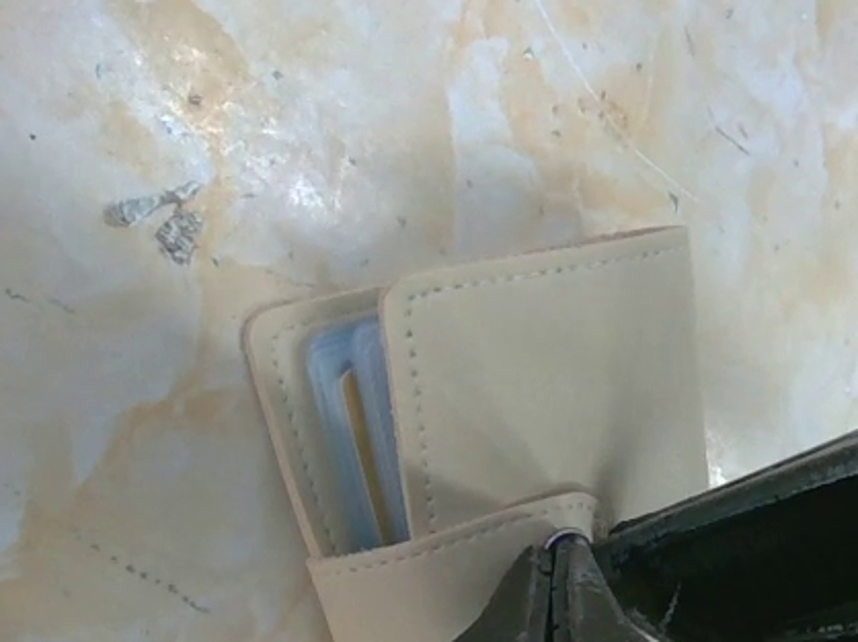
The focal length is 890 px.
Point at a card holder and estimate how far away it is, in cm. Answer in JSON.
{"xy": [540, 339], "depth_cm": 16.2}
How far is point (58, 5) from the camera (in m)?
0.121
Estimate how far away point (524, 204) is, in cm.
16.8
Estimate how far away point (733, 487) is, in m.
0.132
